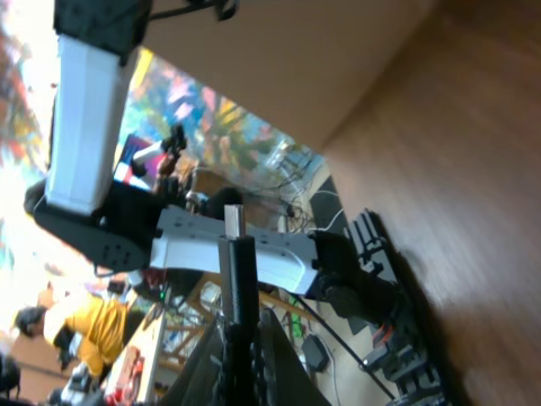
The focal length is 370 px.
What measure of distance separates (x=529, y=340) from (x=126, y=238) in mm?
419

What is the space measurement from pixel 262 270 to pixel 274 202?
2.33 m

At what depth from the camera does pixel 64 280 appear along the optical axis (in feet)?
9.88

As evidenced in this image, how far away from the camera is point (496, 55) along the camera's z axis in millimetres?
589

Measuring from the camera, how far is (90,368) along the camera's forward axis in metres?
1.91

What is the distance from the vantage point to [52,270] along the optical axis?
296.4 centimetres

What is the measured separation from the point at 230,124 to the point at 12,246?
2091mm

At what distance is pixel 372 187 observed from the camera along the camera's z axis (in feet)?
2.35

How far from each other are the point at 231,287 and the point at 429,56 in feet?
2.58

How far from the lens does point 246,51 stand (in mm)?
839

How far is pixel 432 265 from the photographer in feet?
1.71

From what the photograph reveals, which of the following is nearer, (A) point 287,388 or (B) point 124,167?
(A) point 287,388

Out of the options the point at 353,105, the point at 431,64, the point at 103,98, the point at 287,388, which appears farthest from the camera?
the point at 353,105

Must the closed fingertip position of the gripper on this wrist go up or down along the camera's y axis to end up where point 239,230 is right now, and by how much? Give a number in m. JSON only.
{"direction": "up", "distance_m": 0.028}

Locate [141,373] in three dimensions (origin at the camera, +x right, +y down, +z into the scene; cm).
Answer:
(-50.4, 66.6, 138.1)

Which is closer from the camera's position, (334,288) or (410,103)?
(334,288)

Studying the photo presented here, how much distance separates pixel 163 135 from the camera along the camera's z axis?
2.55 m

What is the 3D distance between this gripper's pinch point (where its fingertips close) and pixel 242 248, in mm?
24

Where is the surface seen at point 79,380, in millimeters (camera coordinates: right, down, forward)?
(-1056, 982, 1920)

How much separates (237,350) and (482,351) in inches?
16.92

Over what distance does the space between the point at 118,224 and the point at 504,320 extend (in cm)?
42.5

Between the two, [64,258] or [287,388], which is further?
[64,258]

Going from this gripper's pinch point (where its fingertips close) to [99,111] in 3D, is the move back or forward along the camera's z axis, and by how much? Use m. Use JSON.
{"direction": "forward", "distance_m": 0.212}

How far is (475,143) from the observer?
55.0cm

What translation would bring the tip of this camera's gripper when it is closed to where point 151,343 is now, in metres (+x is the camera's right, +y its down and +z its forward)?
(-0.491, 0.555, 1.399)

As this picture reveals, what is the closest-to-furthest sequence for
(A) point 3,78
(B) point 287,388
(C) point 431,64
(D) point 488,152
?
1. (B) point 287,388
2. (D) point 488,152
3. (C) point 431,64
4. (A) point 3,78

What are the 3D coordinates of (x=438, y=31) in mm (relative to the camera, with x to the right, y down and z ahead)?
(331, -340, 751)
